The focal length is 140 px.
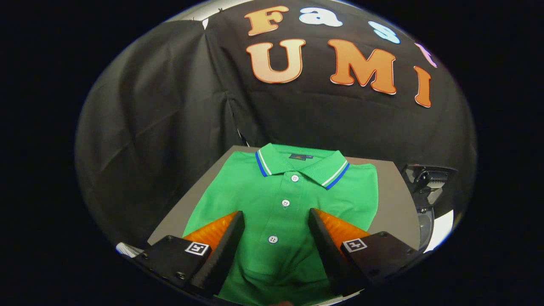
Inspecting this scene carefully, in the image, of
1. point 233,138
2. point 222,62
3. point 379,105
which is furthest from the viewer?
point 233,138

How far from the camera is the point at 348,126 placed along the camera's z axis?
0.72 meters

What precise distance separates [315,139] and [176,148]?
865mm

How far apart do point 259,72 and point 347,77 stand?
0.50 meters

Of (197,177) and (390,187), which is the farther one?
(197,177)

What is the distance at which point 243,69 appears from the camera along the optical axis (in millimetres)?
689

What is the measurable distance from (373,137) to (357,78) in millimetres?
413

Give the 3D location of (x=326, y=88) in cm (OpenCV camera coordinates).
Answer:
(27.2, -43.0, 61.9)

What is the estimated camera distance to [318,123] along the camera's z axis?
0.79 m

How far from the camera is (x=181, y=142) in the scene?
2.237 ft

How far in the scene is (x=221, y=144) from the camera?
0.93 meters

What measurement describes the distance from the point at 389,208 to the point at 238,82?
1004mm

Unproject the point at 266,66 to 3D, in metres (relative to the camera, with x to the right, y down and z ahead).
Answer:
(-0.053, -0.612, 0.635)

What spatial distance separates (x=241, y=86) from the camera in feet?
2.58

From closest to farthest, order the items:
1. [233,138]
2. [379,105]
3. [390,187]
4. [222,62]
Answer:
1. [390,187]
2. [379,105]
3. [222,62]
4. [233,138]

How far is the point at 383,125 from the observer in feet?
2.00

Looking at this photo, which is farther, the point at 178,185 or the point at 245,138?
the point at 245,138

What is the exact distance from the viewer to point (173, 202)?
0.69 m

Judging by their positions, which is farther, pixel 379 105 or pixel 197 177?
pixel 197 177

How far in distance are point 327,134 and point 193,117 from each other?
0.83m

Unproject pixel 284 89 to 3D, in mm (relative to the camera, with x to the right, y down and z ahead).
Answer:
(50, -461, 714)

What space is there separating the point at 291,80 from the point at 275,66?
0.14 metres

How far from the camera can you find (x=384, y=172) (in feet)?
0.77
